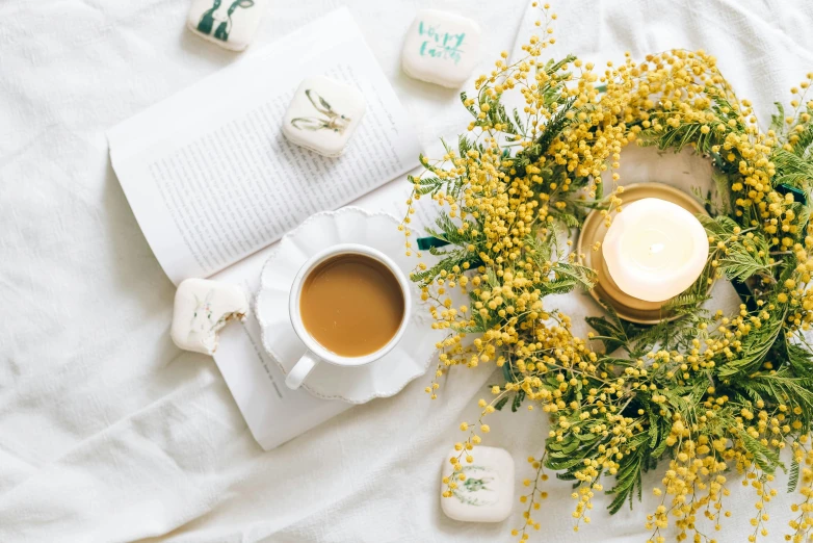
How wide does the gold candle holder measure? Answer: 10.1 cm
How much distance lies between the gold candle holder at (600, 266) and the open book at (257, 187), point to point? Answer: 28.2 cm
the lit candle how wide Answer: 7.5 cm
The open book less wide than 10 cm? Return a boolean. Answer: false
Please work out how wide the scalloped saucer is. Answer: 15.1 cm
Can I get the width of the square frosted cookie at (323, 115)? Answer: 6.1 cm
